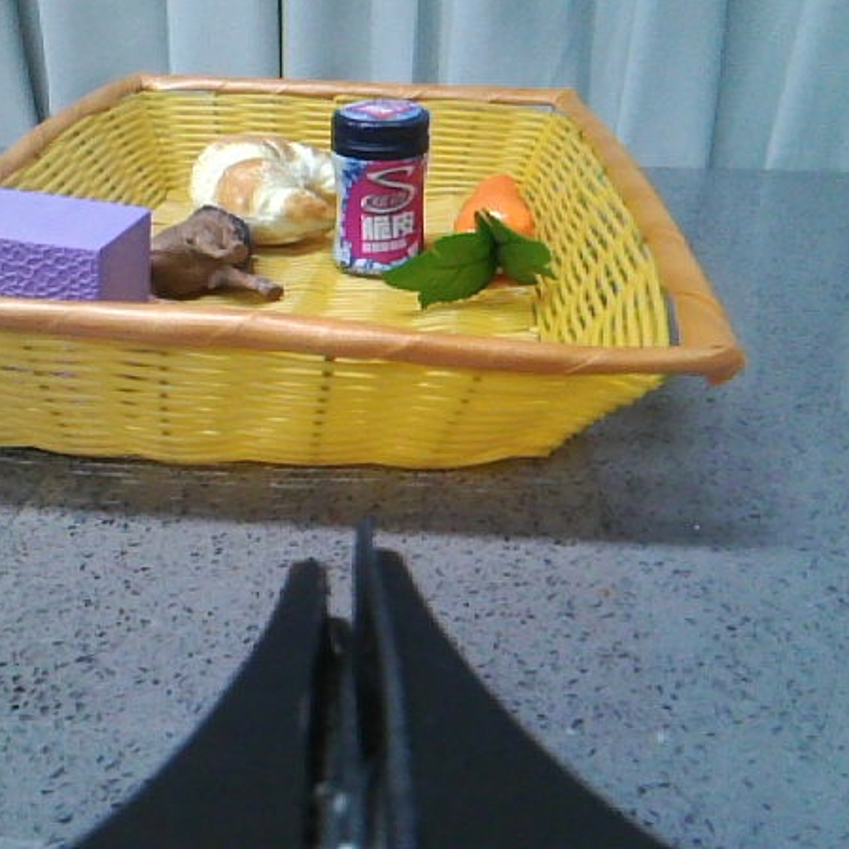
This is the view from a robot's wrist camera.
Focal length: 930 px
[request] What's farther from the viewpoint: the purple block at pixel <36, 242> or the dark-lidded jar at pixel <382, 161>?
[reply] dark-lidded jar
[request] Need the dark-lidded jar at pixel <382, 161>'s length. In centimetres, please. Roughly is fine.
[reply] 8
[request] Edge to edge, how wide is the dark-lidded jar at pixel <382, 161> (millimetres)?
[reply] 43
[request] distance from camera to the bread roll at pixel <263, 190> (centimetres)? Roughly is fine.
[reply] 48
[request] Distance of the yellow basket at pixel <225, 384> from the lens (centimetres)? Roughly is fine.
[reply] 26
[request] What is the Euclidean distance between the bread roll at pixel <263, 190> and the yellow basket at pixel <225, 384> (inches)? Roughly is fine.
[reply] 9
